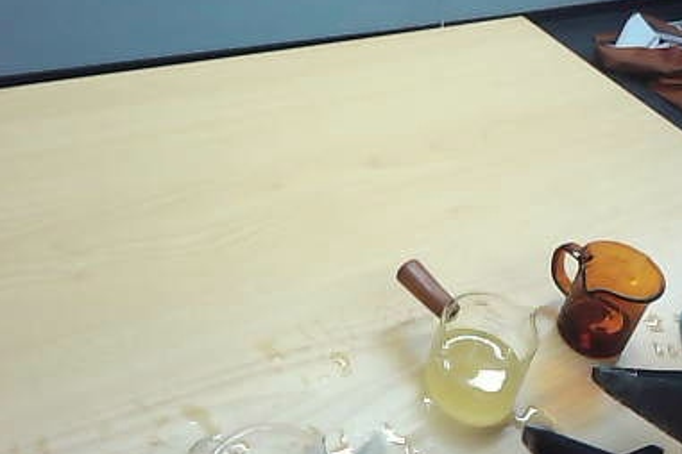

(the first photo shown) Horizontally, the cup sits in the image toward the right.
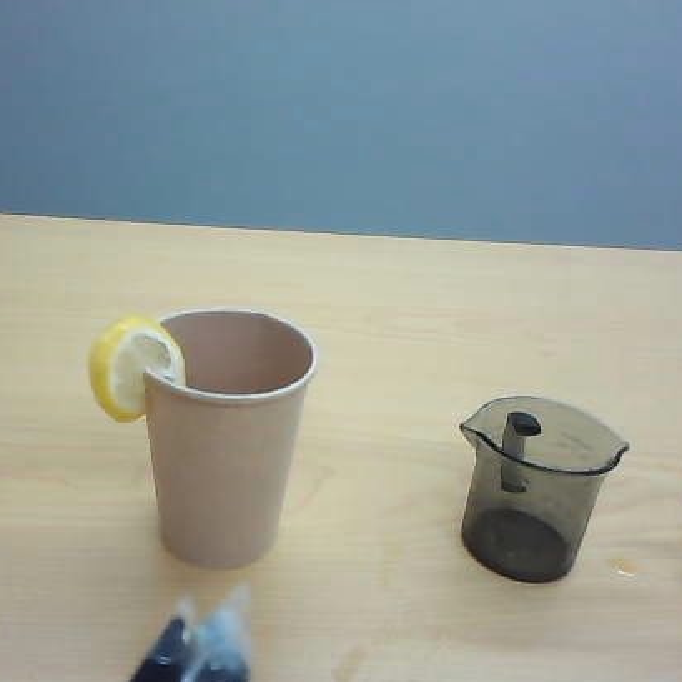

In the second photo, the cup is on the left.
